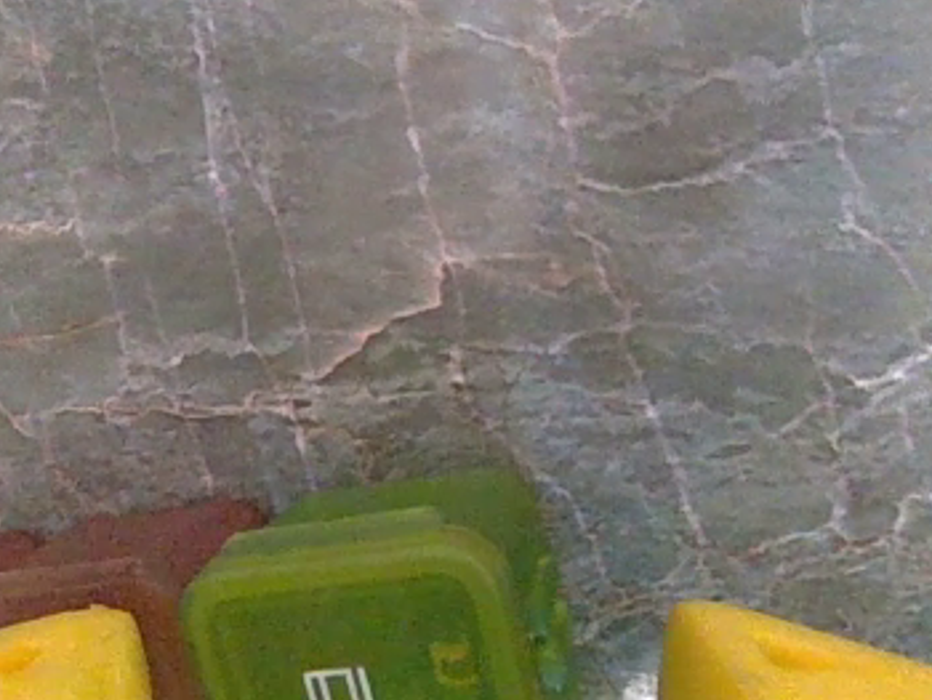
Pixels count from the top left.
Measured from the camera, the green box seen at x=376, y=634 is 0.08 metres away.
To center the green box on the tool axis, the gripper moves 0.00 metres left and 0.01 metres up.
